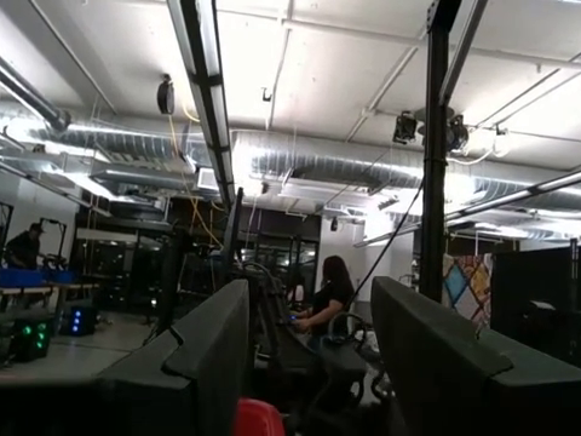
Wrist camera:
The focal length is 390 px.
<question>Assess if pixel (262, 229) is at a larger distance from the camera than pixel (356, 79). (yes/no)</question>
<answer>yes</answer>
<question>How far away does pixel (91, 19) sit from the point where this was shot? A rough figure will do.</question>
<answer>approx. 10 ft</answer>
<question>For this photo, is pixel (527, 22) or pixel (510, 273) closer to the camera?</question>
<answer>pixel (527, 22)</answer>
